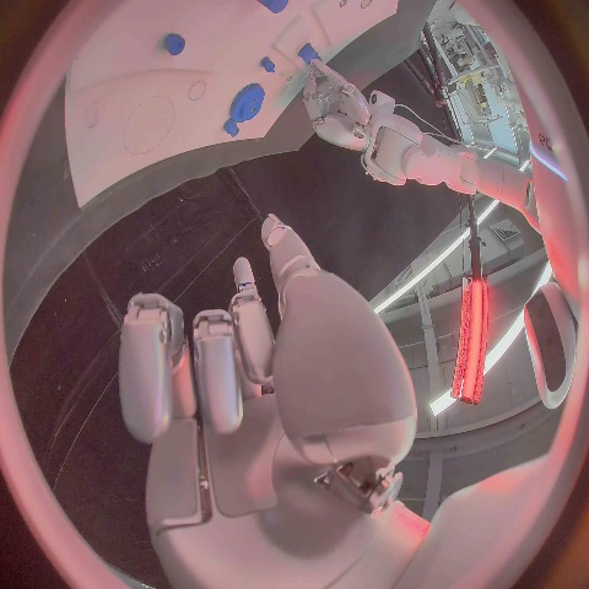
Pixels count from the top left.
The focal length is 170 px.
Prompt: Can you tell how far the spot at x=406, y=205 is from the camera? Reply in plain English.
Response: The camera sees the spot at x=406, y=205 at a depth of 72.9 centimetres.

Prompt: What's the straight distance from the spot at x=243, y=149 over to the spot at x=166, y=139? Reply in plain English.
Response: Measured point to point, the spot at x=243, y=149 and the spot at x=166, y=139 are 23.4 centimetres apart.

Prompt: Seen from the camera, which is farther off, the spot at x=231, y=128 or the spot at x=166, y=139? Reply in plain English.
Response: Between the spot at x=166, y=139 and the spot at x=231, y=128, the one that lies farther from the camera is the spot at x=231, y=128.

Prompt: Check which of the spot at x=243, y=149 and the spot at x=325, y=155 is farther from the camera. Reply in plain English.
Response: Of the spot at x=243, y=149 and the spot at x=325, y=155, the one farther from the camera is the spot at x=325, y=155.

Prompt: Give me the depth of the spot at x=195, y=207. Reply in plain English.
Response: The depth at the spot at x=195, y=207 is 72.7 centimetres.

